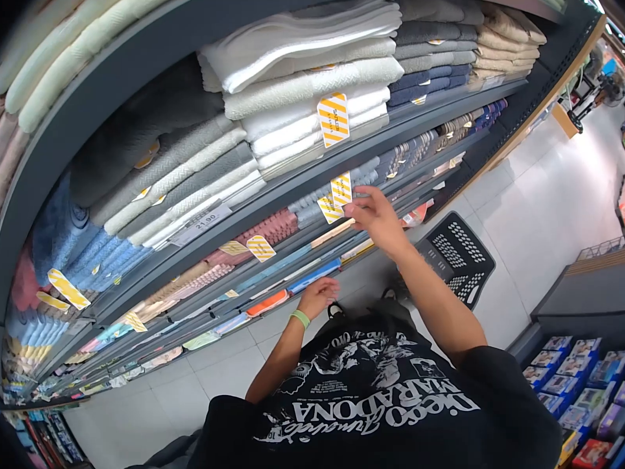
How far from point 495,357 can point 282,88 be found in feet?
1.610

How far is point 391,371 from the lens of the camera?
1.023 feet

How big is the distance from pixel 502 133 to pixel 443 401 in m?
0.842

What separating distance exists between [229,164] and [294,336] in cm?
37.1

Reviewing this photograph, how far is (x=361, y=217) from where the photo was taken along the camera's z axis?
40.6 centimetres

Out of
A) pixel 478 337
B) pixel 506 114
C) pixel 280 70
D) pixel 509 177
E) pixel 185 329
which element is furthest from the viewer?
pixel 509 177

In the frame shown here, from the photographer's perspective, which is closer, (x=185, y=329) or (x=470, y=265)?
(x=185, y=329)

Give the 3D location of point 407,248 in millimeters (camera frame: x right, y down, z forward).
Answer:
(158, 24, 383)

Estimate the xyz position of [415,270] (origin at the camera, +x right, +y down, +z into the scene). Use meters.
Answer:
(0.171, 0.060, 0.374)

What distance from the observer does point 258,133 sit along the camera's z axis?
9.94 inches

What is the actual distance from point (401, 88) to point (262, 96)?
0.217 meters

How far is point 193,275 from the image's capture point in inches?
18.05

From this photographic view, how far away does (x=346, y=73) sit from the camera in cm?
21.0

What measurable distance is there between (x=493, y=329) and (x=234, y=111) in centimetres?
183.9

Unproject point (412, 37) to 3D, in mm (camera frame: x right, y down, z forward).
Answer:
(117, -242, 202)

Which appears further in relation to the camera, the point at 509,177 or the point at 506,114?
the point at 509,177

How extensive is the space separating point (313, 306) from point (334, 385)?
0.215m

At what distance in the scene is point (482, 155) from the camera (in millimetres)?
734

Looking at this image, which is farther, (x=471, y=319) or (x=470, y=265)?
(x=470, y=265)

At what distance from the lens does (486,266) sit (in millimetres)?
959

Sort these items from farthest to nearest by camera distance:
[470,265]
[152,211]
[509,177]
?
[509,177]
[470,265]
[152,211]

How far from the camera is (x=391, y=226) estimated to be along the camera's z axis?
0.391m

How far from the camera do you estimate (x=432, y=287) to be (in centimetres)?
35.7
